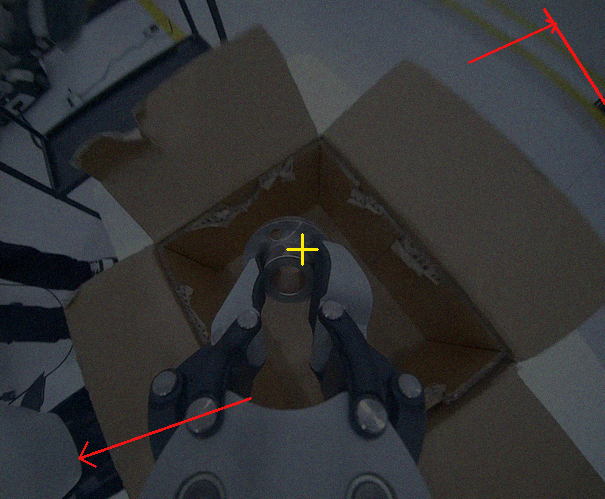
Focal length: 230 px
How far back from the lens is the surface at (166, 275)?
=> About 246 millimetres from the camera.
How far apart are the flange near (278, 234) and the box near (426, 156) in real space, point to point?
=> About 208 millimetres, straight-line.
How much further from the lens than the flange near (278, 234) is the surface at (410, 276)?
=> Estimated 150 millimetres.
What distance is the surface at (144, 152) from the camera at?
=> 230 millimetres, roughly.
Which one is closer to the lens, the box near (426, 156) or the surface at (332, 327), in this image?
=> The surface at (332, 327) is in front.
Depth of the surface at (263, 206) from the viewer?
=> I'd estimate 329 millimetres.
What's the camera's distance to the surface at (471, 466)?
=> 171 millimetres, roughly.
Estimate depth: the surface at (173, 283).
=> I'd estimate 247 millimetres.
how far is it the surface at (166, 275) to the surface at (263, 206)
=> Best guess: 153 millimetres.
